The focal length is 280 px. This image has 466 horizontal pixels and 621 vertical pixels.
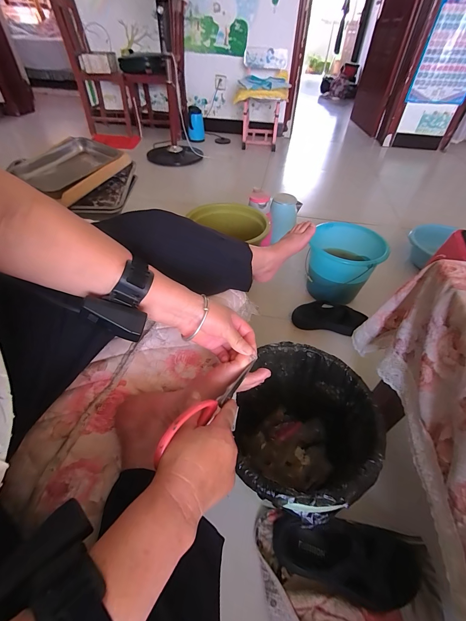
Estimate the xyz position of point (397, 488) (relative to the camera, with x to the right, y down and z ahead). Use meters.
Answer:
(0.376, 0.409, 0.642)

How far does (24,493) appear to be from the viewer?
0.32 meters

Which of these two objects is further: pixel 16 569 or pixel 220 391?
pixel 220 391

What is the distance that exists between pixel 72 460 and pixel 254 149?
2.76 meters

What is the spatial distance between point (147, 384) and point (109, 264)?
19.9cm

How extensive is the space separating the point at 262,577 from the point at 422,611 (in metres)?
0.30

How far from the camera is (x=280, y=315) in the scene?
1028 mm

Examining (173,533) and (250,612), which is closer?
(173,533)

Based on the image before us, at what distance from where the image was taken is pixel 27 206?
0.26 metres

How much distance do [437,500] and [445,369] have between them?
0.635 feet

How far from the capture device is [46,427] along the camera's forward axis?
1.190 ft

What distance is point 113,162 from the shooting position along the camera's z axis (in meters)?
1.08

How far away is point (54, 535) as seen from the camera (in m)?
0.22

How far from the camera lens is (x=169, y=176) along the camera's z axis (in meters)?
2.12

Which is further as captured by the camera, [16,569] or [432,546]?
[432,546]

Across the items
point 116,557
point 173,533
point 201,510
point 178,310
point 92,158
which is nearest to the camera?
point 116,557

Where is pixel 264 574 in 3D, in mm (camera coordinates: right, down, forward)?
(61, 501, 532)

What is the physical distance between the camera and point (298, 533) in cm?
56.0

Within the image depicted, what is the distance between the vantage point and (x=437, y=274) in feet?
1.58

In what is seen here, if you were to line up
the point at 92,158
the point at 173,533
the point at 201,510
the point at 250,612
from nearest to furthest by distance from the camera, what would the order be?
the point at 173,533 → the point at 201,510 → the point at 250,612 → the point at 92,158

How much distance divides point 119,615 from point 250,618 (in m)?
0.48

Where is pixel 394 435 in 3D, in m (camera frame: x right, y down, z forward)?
(0.403, 0.313, 0.700)

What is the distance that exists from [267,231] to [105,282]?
2.387ft
